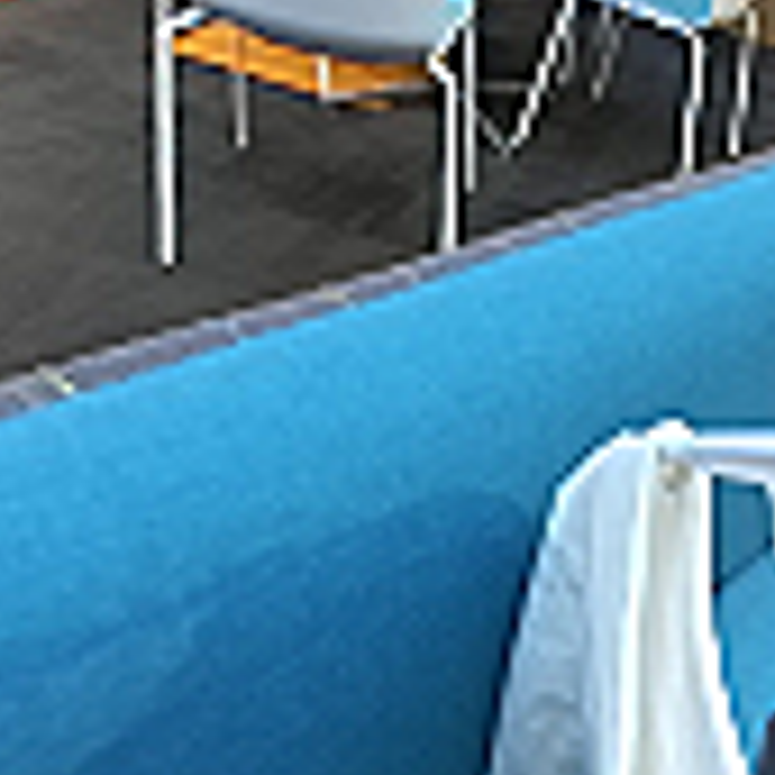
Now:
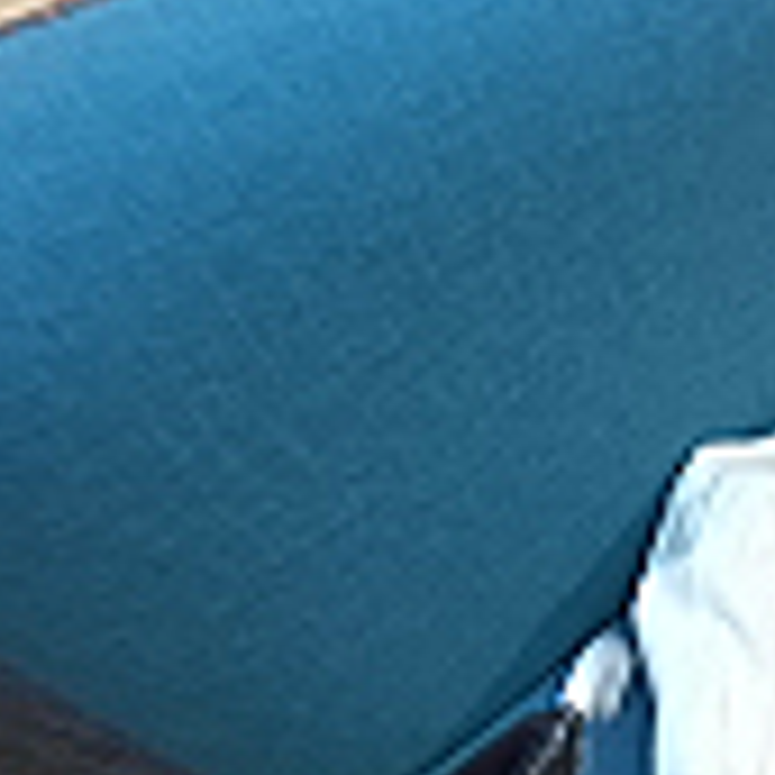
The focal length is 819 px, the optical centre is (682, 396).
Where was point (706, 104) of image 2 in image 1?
[104, 730]
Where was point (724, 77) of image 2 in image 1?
[135, 695]
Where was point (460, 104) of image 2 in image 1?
out of view
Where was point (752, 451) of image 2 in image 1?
out of view
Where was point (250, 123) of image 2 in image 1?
out of view
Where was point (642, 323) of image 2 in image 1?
out of view
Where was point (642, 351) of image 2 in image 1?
out of view
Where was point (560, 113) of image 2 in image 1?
out of view
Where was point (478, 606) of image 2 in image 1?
out of view
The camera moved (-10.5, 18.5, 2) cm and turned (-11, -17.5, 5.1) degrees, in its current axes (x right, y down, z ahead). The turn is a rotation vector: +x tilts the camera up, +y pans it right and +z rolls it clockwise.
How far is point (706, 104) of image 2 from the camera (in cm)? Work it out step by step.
Match in image 1: (104, 730)
Lens distortion: small
Without the rotation = (104, 730) rotated by (11, 17.5, -5.1) degrees = (459, 556)
Disparity in y = 556 − 104 = 452 px
Pixels from centre = 556 − 396 = 160 px
Depth = (focal length × move down − pixels from centre × move ahead) ÷ disparity = (819 × 18.5 − 160 × 2) ÷ 452 = (15151.5 − 320) ÷ 452 = 14831.5 ÷ 452 = 32.8 cm
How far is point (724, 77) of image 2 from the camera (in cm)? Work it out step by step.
Match in image 1: (135, 695)
Lens distortion: small
Without the rotation = (135, 695) rotated by (11, 17.5, -5.1) degrees = (477, 528)
Disparity in y = 528 − 77 = 451 px
Pixels from centre = 528 − 396 = 132 px
Depth = (focal length × move down − pixels from centre × move ahead) ÷ disparity = (819 × 18.5 − 132 × 2) ÷ 451 = (15151.5 − 264) ÷ 451 = 14887.5 ÷ 451 = 33.0 cm
